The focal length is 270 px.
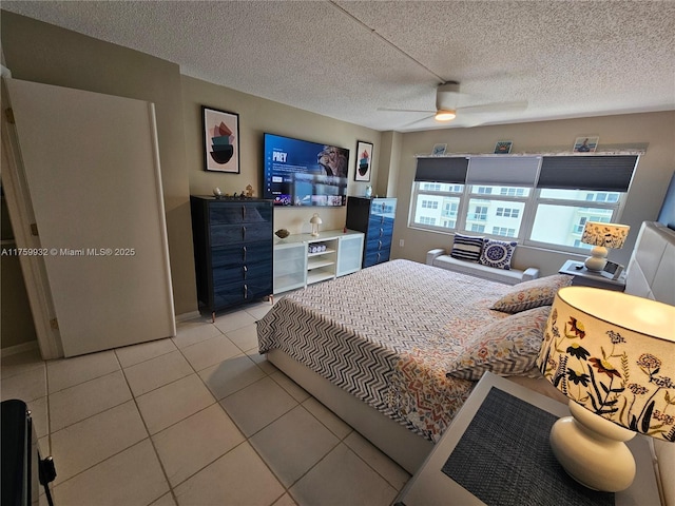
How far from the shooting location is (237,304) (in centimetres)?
297

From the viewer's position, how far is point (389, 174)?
15.6ft

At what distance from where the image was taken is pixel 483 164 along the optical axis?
155 inches

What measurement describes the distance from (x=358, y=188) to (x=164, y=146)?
295 cm

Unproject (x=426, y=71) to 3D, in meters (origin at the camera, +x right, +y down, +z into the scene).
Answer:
(0.70, -1.44, 2.14)

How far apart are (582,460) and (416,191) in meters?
4.43

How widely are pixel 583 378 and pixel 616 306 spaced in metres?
0.40

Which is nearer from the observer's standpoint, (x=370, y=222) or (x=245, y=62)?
(x=245, y=62)

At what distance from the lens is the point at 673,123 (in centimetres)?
270

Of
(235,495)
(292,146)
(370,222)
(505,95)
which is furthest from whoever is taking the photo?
(370,222)

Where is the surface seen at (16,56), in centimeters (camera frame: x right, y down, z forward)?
(-210, -128, 177)

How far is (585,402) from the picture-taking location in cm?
62

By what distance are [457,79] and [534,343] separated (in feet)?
6.96

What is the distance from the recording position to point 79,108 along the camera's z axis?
6.03 ft

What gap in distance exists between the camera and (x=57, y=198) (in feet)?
6.16

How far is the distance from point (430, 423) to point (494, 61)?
2.34 metres

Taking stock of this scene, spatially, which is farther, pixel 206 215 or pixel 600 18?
pixel 206 215

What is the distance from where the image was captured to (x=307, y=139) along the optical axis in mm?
3697

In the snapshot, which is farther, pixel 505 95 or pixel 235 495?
pixel 505 95

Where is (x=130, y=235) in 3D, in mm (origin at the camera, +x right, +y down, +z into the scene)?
(-1661, -140, 2168)

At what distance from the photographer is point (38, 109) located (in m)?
1.74

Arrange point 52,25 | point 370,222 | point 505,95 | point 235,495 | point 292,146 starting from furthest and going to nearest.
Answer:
point 370,222 > point 292,146 > point 505,95 > point 52,25 > point 235,495

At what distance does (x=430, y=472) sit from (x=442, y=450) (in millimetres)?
91
